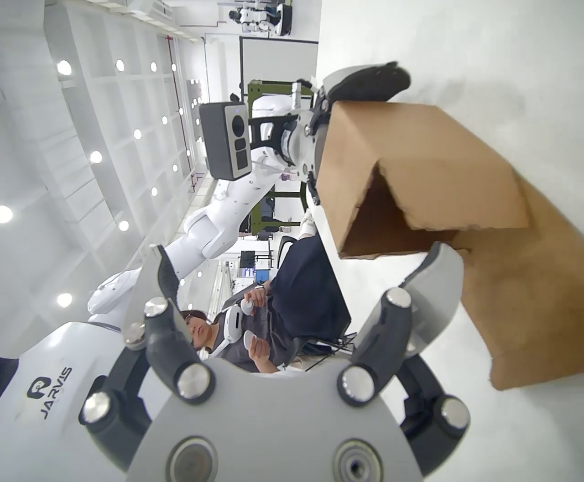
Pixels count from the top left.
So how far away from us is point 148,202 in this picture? about 577.6 centimeters
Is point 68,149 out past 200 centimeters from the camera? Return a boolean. true
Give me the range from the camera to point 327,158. about 16.6 centimeters
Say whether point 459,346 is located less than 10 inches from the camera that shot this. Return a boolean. true
